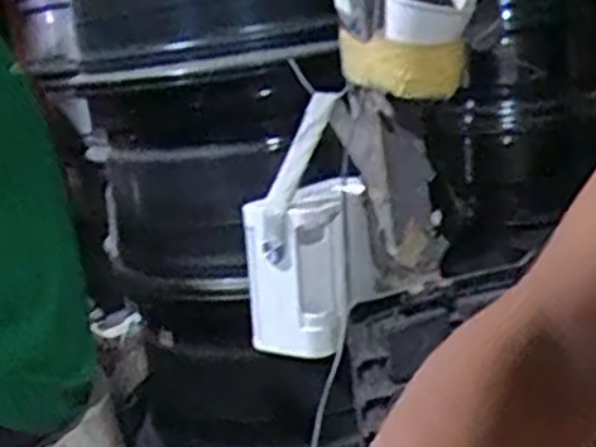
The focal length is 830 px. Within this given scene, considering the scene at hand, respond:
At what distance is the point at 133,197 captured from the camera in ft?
4.11

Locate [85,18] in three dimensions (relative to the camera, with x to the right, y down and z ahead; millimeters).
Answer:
(-277, -268, 1080)

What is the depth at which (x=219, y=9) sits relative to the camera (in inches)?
39.62

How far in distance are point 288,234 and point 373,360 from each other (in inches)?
6.19

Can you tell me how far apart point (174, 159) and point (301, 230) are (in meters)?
0.30

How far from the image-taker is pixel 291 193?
828 mm

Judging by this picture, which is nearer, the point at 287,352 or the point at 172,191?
the point at 287,352

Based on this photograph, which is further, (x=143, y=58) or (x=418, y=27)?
(x=143, y=58)

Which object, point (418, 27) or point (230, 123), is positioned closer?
point (418, 27)

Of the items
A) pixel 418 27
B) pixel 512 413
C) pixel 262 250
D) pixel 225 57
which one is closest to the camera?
pixel 512 413

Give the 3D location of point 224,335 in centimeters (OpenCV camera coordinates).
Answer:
(-10.1, 15.2, 112.9)

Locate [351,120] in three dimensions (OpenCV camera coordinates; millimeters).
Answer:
(54, -104, 840)

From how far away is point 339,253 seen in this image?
0.84 m

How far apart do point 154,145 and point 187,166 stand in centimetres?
5.5

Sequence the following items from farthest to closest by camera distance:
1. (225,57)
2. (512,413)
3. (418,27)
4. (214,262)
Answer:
(214,262), (225,57), (418,27), (512,413)

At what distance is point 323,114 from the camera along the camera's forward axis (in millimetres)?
854

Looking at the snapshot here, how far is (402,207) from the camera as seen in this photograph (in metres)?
0.84

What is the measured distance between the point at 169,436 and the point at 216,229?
30.0cm

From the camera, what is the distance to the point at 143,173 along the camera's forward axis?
1057 millimetres

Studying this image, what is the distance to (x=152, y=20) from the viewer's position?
103.6 cm

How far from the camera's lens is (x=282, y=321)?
0.84 m

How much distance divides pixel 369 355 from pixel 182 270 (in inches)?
12.26

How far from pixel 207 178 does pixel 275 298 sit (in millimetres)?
302
